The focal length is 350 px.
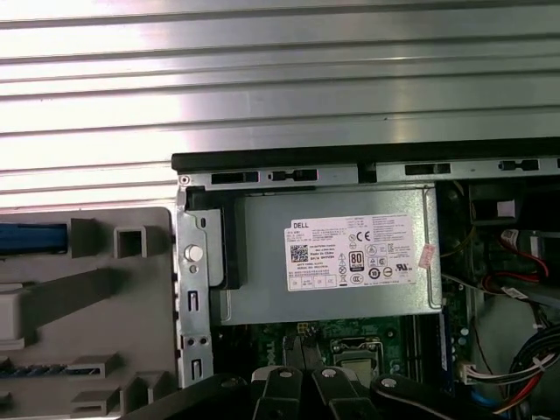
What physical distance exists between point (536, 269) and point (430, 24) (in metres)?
0.27

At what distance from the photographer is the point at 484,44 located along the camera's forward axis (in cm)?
37.2

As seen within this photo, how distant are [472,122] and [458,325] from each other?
0.21 meters

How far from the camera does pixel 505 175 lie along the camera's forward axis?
20.1cm

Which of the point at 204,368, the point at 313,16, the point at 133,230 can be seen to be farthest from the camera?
the point at 313,16

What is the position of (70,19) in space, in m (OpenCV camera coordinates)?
(-0.223, -0.209, 0.366)

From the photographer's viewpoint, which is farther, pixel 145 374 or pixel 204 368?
pixel 145 374

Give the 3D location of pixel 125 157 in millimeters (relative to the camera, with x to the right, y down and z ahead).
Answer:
(-162, -60, 364)

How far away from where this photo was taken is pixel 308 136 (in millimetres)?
368

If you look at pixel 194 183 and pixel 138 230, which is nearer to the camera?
pixel 194 183

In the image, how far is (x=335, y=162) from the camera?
7.79 inches

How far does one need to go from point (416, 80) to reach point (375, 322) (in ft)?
0.85

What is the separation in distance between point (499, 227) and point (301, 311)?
0.701ft

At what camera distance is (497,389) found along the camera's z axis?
0.33 metres

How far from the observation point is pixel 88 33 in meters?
0.37

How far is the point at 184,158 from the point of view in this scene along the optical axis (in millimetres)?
193

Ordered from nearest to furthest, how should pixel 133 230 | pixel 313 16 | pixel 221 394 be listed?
pixel 221 394, pixel 133 230, pixel 313 16

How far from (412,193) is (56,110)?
14.45 inches

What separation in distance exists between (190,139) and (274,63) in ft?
0.40

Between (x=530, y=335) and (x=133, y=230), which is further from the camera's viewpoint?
(x=530, y=335)

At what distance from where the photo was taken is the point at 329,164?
0.651 feet

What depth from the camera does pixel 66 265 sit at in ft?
1.16

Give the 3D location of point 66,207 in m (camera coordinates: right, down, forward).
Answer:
(-0.225, -0.007, 0.363)
